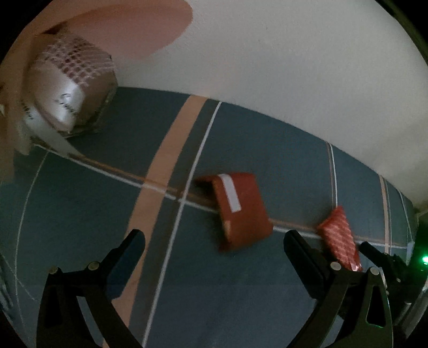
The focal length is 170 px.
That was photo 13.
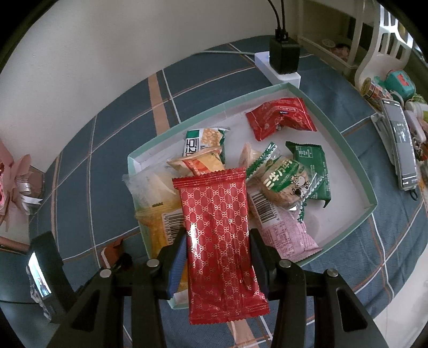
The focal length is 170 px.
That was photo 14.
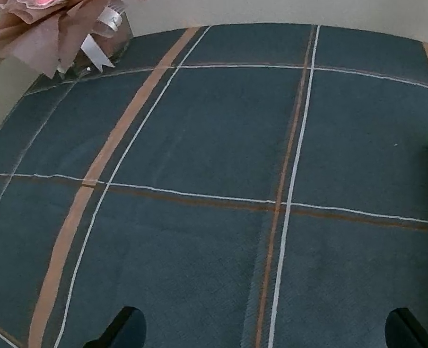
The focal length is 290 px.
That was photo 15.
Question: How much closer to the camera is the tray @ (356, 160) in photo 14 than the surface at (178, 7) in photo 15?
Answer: 35 cm

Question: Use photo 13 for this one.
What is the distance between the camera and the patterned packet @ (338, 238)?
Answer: 15 cm

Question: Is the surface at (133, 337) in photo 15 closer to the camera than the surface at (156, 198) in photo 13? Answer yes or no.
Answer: Yes

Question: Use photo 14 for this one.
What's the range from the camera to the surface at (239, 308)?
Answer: 9 cm

